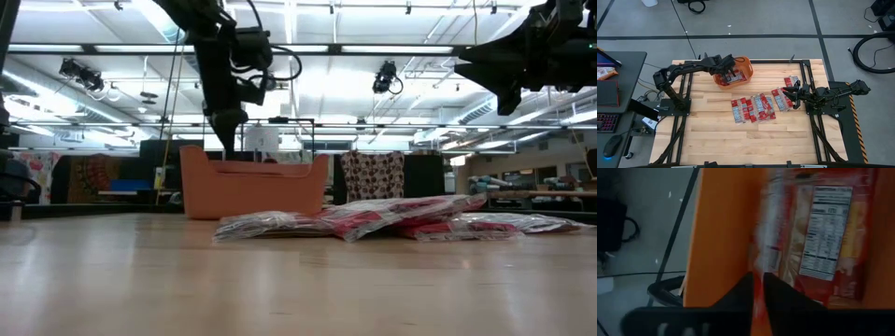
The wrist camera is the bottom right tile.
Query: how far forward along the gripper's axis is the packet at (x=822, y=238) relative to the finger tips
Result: 3.0 inches
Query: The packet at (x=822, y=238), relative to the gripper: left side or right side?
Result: right
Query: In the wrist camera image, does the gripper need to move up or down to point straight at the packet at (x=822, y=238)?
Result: up
